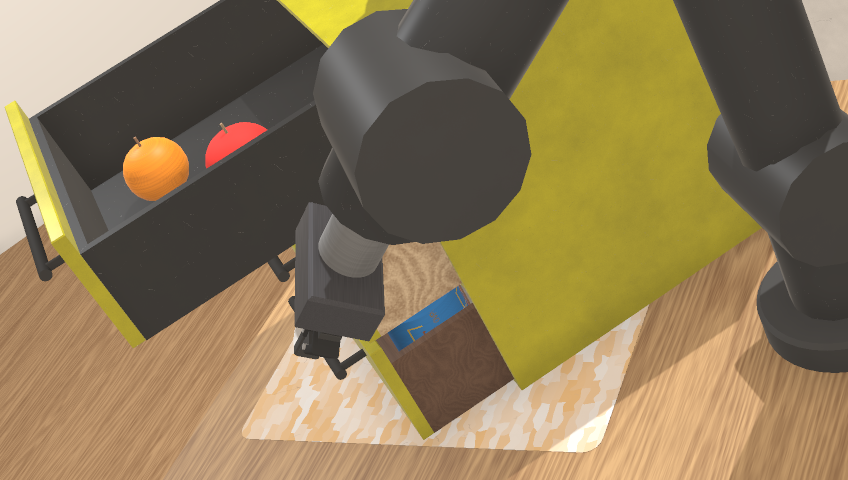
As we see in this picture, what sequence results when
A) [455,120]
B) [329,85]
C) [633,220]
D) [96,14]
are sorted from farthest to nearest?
[96,14]
[633,220]
[329,85]
[455,120]

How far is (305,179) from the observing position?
102.2 centimetres

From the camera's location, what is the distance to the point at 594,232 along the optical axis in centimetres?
114.4

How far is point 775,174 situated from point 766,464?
9.26 inches

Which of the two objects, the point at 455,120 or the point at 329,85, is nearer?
the point at 455,120

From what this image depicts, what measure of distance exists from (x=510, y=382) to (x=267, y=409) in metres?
0.28

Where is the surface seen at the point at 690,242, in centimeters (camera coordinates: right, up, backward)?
(24.8, -0.2, -119.4)

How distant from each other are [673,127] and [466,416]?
326 mm

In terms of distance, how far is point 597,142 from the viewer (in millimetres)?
1103

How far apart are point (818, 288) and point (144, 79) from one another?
652mm

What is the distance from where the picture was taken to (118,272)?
99.3cm

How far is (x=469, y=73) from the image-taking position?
73.7cm

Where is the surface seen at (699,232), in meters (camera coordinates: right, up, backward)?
(0.256, 0.007, -1.193)

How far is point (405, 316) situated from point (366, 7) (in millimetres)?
272

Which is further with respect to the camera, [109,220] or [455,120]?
[109,220]

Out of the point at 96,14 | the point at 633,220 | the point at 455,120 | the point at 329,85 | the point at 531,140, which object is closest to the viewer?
the point at 455,120

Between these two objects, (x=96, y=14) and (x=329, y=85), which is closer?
(x=329, y=85)

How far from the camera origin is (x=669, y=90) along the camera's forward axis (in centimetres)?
110.9

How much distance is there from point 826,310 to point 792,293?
0.104 feet

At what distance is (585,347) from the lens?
119.9 cm

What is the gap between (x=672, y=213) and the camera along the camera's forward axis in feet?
3.84

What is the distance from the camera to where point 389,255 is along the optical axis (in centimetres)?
108.4

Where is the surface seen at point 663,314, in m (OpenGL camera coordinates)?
(0.222, -0.069, -1.189)
